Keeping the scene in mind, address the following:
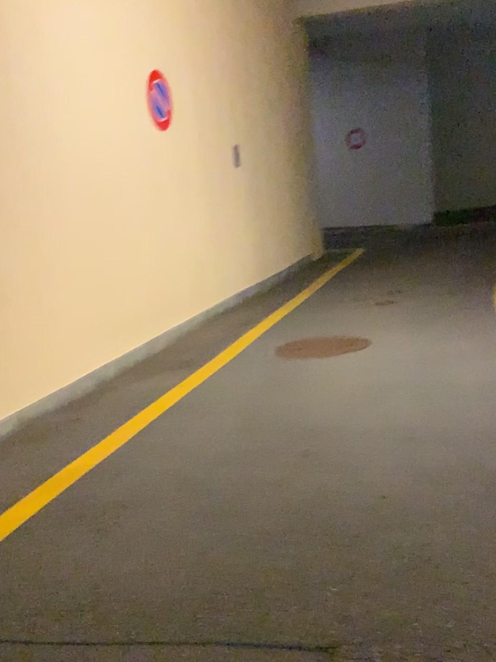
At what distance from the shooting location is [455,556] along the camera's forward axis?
2.92 metres

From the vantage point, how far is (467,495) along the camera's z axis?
11.2 ft

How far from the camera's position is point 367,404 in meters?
4.77

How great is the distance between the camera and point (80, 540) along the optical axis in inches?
135

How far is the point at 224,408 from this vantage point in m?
4.97

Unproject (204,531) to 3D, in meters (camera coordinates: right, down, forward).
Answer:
(-0.17, 0.81, 3.38)

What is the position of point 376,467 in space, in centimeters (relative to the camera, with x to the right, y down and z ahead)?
(59, 63, 383)

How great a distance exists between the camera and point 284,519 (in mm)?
3404

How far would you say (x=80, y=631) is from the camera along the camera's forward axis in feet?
8.93

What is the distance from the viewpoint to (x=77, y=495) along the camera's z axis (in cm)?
389

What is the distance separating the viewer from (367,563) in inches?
116
